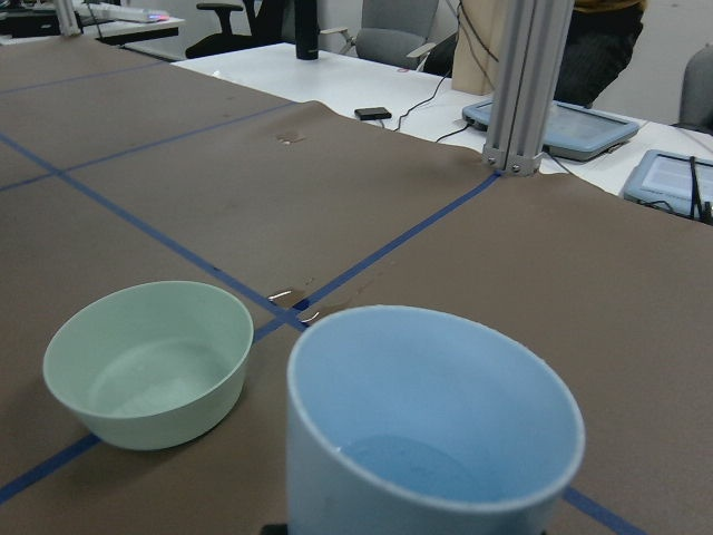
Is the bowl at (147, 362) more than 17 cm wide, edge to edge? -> no
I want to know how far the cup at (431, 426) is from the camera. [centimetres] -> 16.3 cm or so.
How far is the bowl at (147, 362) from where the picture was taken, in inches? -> 13.6 in.
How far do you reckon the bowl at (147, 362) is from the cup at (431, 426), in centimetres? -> Looks like 24.7 cm.
